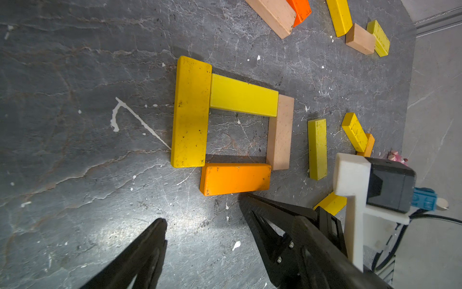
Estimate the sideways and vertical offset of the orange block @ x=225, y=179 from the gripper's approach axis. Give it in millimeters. left by 5 mm / down by 22 mm
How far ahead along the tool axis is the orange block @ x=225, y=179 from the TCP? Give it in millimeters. roughly 68 mm
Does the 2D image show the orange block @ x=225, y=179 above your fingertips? yes
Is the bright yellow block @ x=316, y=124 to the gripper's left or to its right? right
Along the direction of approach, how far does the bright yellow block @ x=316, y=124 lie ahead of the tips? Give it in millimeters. roughly 163 mm
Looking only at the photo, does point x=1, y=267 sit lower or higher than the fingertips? lower
